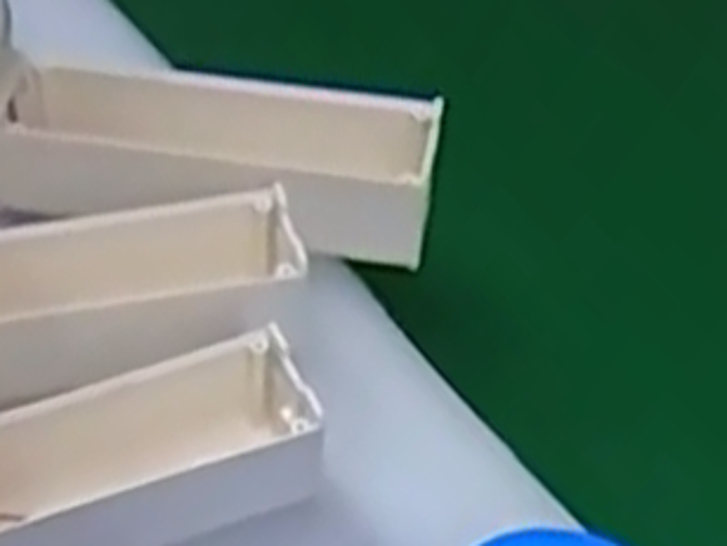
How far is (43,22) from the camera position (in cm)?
51.4

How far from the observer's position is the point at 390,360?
0.363 metres

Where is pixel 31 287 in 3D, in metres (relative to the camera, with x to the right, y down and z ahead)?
(-0.067, 0.003, 0.325)

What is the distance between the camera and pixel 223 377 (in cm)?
32.1

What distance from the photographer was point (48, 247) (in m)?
0.330

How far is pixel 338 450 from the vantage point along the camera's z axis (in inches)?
13.78

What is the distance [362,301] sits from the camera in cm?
36.0

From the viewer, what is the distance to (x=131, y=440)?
319 mm

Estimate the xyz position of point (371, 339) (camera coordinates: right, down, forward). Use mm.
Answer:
(2, 15, 361)

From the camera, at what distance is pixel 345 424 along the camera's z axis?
0.354 meters

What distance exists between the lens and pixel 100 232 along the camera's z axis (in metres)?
0.337

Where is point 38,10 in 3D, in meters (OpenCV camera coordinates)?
(-0.103, -0.083, 0.515)
